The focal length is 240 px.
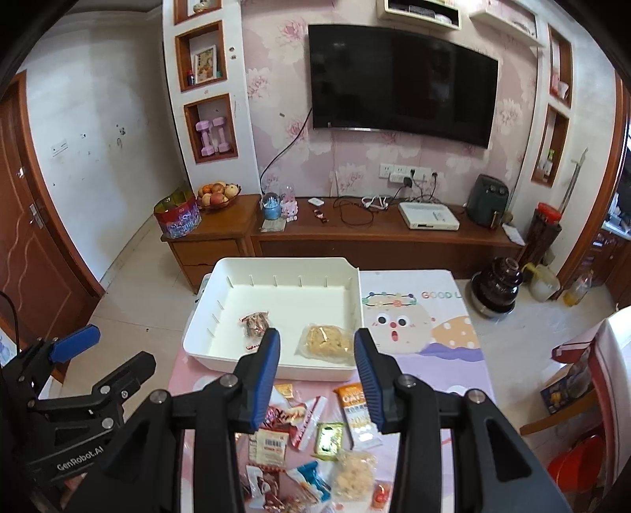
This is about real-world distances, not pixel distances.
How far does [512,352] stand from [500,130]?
1.398 metres

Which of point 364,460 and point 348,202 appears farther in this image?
point 348,202

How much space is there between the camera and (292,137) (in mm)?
1230

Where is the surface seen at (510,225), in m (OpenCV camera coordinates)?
(1.398, -0.334, 1.295)

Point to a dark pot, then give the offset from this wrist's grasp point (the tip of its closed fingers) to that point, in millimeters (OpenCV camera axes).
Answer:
[497,288], offset (1041, 59, 977)

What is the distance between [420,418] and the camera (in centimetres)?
6.0

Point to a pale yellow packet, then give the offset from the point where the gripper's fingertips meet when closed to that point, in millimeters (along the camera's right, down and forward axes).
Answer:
(325, 339), offset (15, 88, 302)

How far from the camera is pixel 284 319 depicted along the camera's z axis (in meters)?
0.506

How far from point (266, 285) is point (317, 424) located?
34.0 cm

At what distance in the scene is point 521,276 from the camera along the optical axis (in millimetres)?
1031

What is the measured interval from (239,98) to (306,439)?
1380 millimetres

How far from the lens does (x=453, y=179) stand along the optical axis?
1323mm

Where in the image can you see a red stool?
(575,465)

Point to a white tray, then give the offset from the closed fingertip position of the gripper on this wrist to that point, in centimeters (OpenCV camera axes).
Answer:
(276, 263), offset (-9.0, -5.4, 39.8)

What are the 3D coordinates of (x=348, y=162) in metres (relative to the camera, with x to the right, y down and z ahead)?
(0.190, -0.651, 1.327)

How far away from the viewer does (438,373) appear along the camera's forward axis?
0.395m

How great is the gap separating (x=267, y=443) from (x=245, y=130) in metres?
1.341

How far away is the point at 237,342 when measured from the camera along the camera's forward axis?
1.526 ft

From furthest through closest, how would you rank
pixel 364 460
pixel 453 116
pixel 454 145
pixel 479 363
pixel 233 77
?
pixel 454 145 > pixel 453 116 > pixel 233 77 > pixel 479 363 > pixel 364 460

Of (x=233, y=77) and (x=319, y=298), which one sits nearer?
(x=319, y=298)

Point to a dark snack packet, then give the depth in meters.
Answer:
(256,321), 0.468 meters

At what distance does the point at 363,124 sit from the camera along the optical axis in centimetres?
110.2
